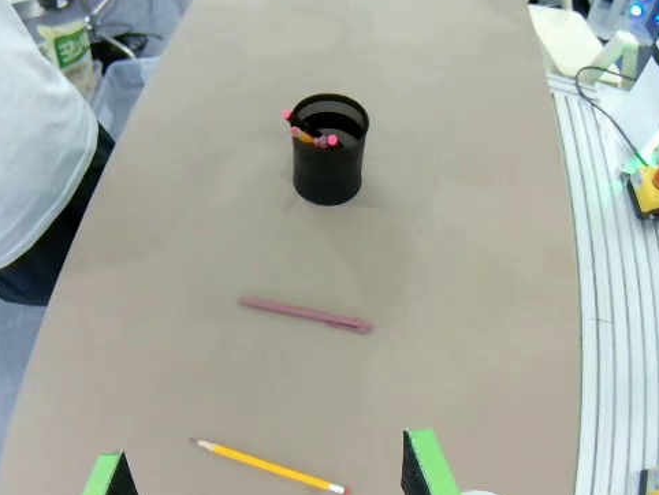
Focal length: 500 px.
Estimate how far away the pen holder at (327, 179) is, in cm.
52.2
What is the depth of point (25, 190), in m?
0.667
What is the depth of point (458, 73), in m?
0.629
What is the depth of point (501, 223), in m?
0.534
